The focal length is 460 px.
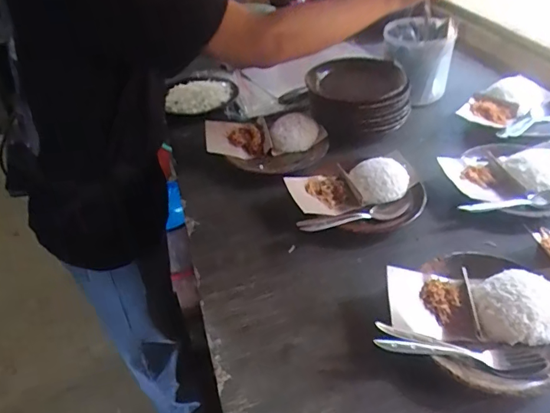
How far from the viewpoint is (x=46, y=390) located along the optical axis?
162.5cm

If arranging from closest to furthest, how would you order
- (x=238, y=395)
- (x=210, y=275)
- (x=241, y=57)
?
(x=238, y=395) → (x=210, y=275) → (x=241, y=57)

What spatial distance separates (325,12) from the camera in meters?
0.724

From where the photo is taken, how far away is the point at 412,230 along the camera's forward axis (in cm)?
67.2

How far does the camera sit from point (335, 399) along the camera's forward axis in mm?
492

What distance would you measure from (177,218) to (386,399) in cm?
126.6

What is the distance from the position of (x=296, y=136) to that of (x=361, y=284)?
34.5 cm

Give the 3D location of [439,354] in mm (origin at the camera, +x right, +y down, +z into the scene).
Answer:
(178, 160, 497)

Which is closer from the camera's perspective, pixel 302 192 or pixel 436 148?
pixel 302 192

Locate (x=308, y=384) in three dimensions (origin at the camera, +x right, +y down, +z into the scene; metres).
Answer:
(0.038, 0.197, 0.508)

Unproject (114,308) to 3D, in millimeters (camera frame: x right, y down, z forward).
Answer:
(-350, 223, 1004)

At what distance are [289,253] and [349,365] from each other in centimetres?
19.0

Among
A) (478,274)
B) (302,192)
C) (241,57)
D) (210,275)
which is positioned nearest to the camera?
(478,274)

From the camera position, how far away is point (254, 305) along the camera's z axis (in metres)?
0.596

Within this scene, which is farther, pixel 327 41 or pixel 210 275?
pixel 327 41

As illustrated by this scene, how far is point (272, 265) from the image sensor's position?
2.137 ft

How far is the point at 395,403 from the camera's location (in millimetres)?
484

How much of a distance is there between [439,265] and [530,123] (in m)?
0.456

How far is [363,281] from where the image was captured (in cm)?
60.8

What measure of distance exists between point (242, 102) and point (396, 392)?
0.724 meters

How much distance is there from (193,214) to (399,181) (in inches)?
13.22

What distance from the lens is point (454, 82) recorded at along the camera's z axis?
1184 mm

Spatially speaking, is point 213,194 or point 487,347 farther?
point 213,194
